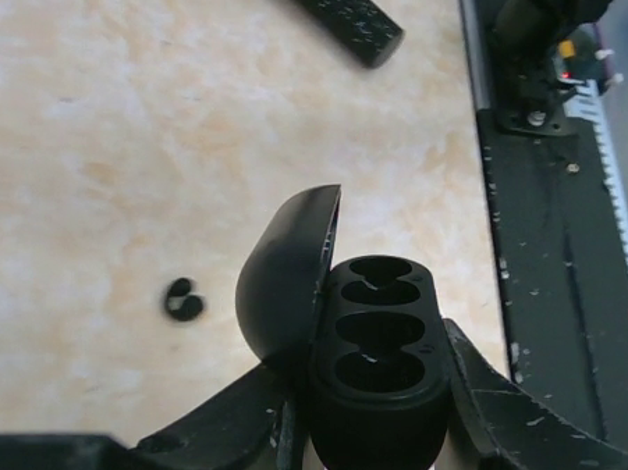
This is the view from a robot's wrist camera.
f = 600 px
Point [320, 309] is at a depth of 11.5 centimeters.
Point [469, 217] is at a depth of 45.3 centimeters.
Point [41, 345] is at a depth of 34.8 centimeters.
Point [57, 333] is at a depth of 35.3 centimeters.
